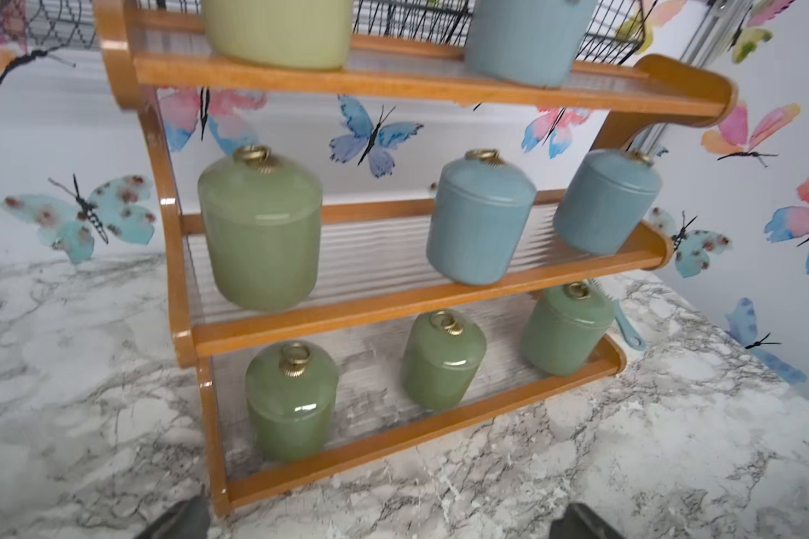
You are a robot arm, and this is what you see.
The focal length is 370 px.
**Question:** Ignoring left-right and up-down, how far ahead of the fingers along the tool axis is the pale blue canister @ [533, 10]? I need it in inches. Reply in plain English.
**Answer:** Along the gripper's pointing direction, the pale blue canister @ [533, 10] lies ahead of the fingertips by 8.9 in.

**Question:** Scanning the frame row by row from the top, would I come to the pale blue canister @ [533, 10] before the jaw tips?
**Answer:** Yes.

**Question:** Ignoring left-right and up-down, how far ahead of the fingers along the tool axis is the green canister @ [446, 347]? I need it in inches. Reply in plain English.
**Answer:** Along the gripper's pointing direction, the green canister @ [446, 347] lies ahead of the fingertips by 8.9 in.

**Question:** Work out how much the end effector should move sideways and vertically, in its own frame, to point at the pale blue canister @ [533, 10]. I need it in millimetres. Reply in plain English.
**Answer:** The sideways and vertical offset from the gripper's axis to the pale blue canister @ [533, 10] is 100 mm right and 140 mm up.

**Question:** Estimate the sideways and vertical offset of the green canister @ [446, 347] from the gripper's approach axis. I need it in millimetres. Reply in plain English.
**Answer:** To line the gripper up with the green canister @ [446, 347] in its own frame, it should move 65 mm right and 98 mm down.

